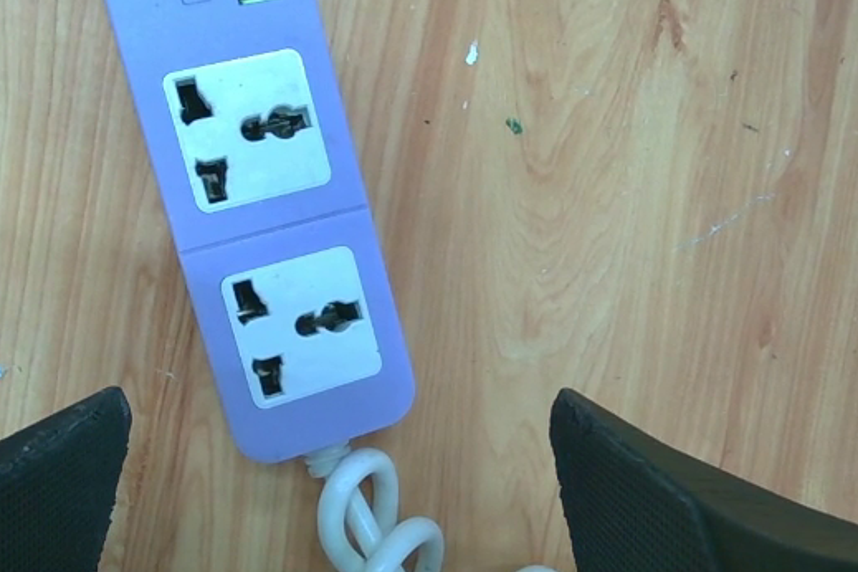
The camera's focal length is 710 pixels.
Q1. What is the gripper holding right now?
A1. The gripper isn't holding anything.

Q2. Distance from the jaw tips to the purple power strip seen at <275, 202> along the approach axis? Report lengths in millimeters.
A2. 51

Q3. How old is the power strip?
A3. Can't tell from the photo.

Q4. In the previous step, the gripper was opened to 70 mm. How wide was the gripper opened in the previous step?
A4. It was opened to 70 mm.

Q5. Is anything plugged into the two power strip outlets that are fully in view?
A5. No, both are empty.

